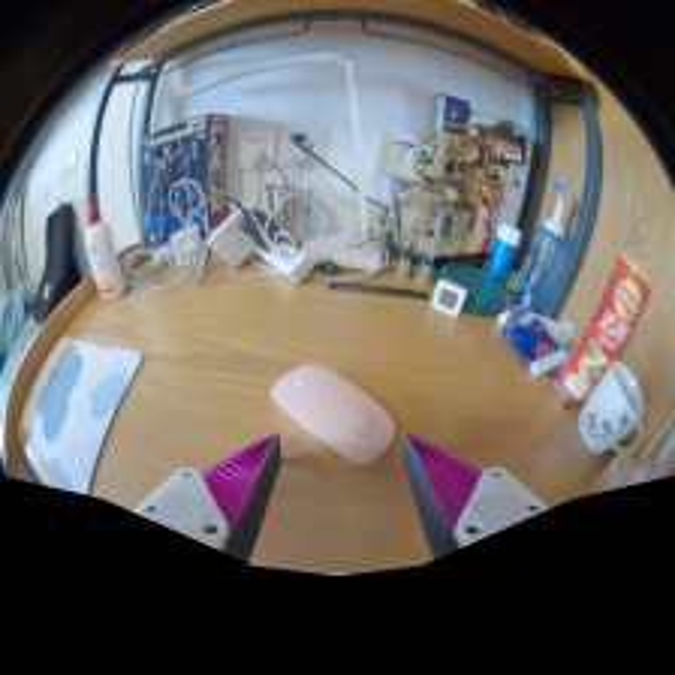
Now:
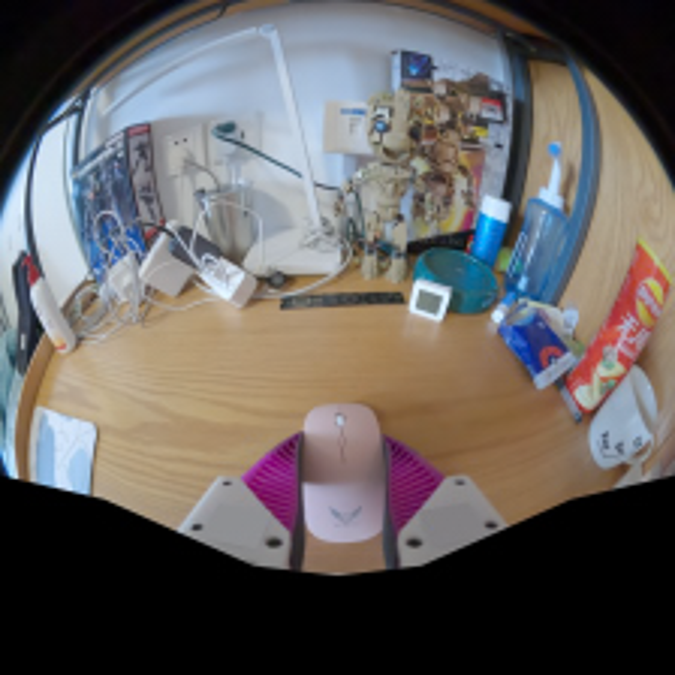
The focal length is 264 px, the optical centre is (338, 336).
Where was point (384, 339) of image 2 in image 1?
[410, 320]
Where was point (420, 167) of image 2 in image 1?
[451, 195]
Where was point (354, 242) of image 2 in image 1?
[391, 251]
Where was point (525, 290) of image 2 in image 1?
[529, 305]
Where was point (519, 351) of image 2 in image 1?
[519, 344]
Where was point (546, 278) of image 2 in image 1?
[547, 296]
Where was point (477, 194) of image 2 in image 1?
[495, 222]
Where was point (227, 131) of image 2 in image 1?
[299, 139]
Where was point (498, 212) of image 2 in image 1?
[511, 237]
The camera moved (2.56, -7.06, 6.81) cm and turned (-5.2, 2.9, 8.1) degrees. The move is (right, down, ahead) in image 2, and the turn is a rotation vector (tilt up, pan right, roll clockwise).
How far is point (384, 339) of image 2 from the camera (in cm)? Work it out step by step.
Match in image 1: (410, 320)
Lens distortion: small
With the camera's turn undone = (410, 320) rotated by (5.2, -2.9, -8.1) degrees = (392, 287)
Disparity in y = 287 - 339 = -52 px
Pixels from centre = 287 - 336 = -49 px
Depth = (focal length * move down - pixels from centre * move ahead) / disparity = (264 * (-7.06) - (-49) * 6.81) / (-52) = (-1863.84 - (-333.69)) / (-52) = -1530.15 / (-52) = 29.4 cm
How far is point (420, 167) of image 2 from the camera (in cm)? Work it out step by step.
Match in image 1: (451, 195)
Lens distortion: too large to triangulate
Depth by eye ~ 31.4 cm
